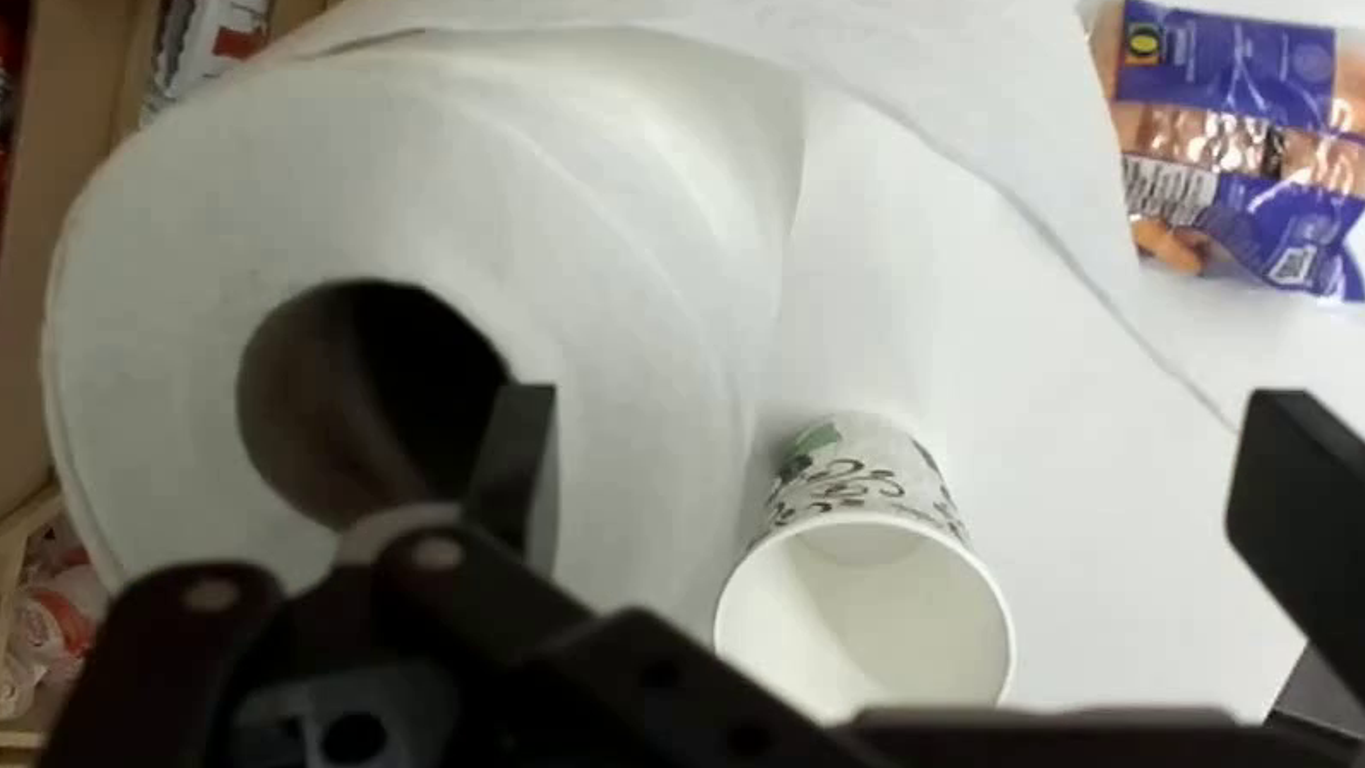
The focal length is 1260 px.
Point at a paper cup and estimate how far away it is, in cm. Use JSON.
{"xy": [858, 595], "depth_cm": 45.9}
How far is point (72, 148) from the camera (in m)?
0.316
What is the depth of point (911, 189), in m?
0.440
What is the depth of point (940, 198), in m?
0.440
